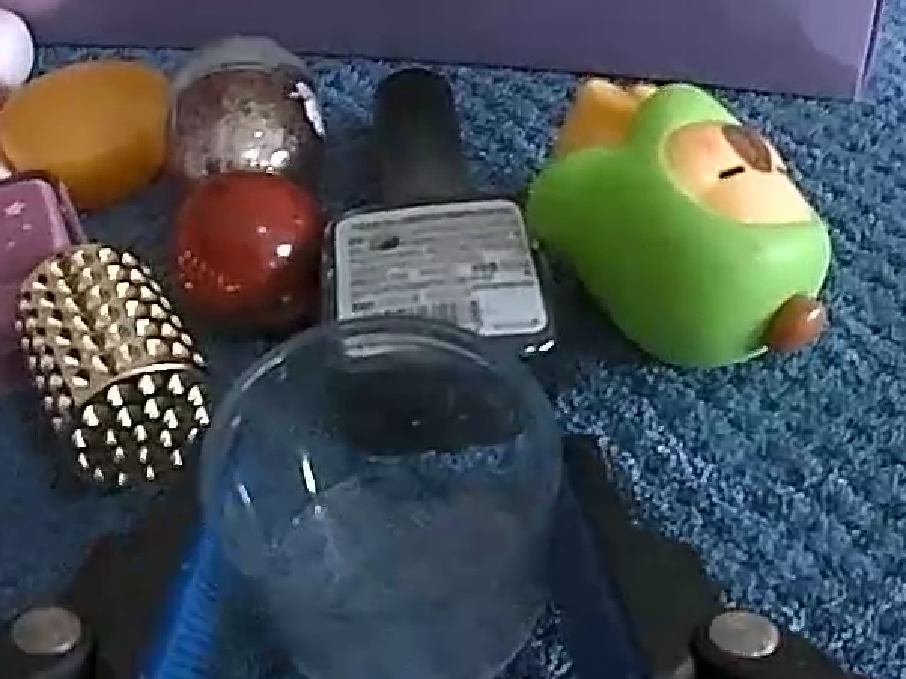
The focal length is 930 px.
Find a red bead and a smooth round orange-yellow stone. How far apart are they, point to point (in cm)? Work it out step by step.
Red bead: pixel (249, 231), depth ≈ 14.6 cm
Smooth round orange-yellow stone: pixel (89, 128), depth ≈ 18.0 cm
Difference in the image plane ≈ 4.4 cm
Depth difference = 18.0 - 14.6 = 3.4 cm
Distance = √(difference in the image plane² + depth difference²) = √(4.4² + 3.4²) = 5.6 cm
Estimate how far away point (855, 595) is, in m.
0.108
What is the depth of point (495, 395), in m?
0.114
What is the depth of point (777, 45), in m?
0.178
